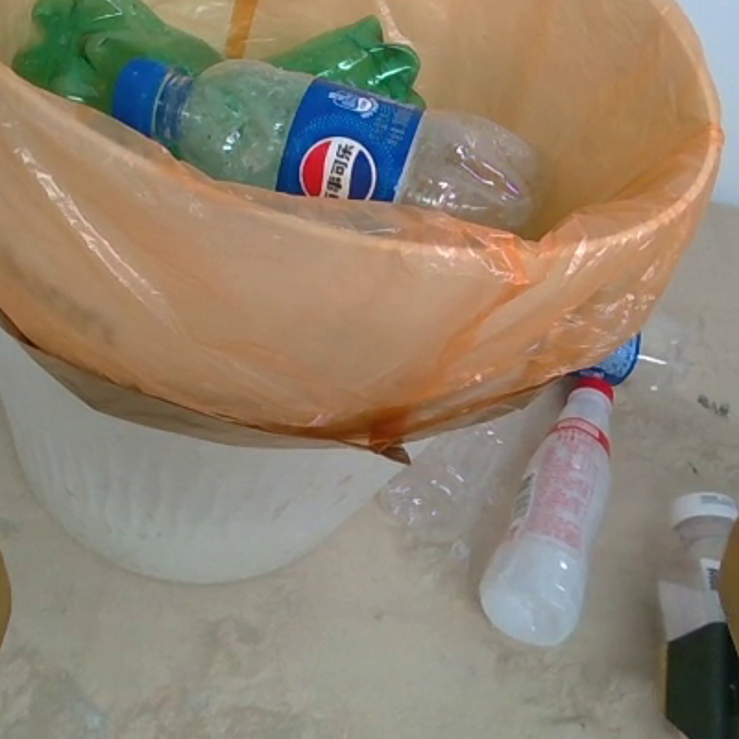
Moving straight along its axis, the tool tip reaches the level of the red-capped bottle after 25.3cm.
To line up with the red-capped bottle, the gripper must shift right.
